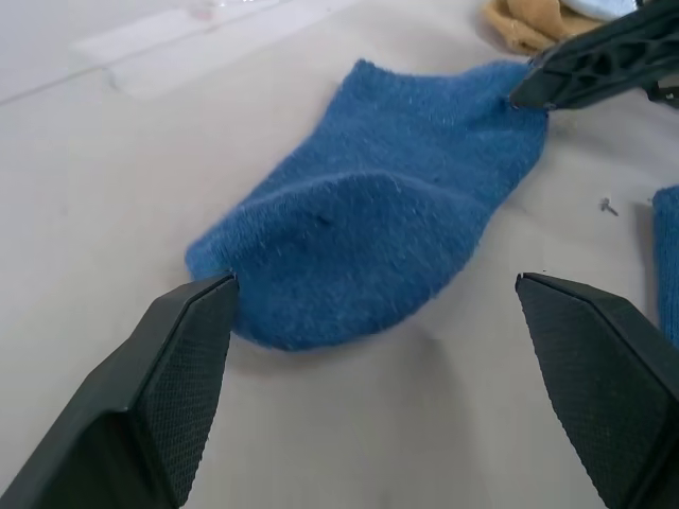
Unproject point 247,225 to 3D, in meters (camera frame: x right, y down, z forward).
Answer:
(-0.025, -0.008, 0.112)

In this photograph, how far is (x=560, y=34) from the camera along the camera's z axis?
0.253 meters

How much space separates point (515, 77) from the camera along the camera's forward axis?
19.1cm

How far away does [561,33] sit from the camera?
9.94 inches

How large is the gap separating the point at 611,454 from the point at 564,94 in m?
0.165

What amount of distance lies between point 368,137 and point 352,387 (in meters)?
0.106

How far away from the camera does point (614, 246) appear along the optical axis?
0.548ft

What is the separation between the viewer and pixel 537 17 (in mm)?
254

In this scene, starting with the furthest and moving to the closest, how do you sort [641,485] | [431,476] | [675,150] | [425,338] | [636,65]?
[675,150] → [636,65] → [425,338] → [431,476] → [641,485]

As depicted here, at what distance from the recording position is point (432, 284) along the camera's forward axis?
0.114 meters

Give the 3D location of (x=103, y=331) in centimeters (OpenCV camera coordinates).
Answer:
(-6.8, 2.2, 11.8)

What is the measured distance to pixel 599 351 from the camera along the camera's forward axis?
0.229 feet

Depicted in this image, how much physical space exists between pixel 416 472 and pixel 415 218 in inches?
2.63

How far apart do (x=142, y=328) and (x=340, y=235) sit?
58mm

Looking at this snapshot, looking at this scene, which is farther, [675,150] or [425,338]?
[675,150]

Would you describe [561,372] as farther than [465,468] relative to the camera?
No

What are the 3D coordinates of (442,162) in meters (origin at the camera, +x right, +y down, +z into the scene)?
(0.042, -0.038, 0.170)

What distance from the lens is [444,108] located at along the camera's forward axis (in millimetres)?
190

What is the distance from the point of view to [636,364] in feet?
0.202

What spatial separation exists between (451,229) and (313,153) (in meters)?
0.064

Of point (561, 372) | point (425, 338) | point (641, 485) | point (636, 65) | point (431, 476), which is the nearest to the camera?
point (641, 485)

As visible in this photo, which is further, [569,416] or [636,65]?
[636,65]
